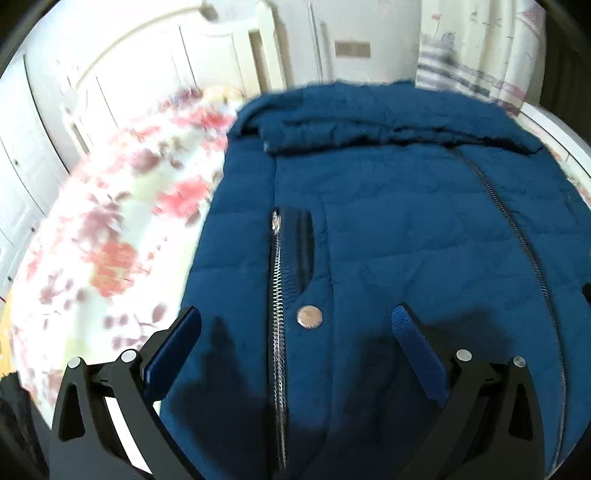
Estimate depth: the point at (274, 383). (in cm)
The depth is 10.1 cm.
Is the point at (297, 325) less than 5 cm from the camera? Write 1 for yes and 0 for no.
0
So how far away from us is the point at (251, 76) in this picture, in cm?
Roughly 87.5 cm from the viewpoint.
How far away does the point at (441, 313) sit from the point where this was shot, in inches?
Maybe 4.2 in.
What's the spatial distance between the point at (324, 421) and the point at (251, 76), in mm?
1223 mm
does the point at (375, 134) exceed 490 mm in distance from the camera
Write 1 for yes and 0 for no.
0
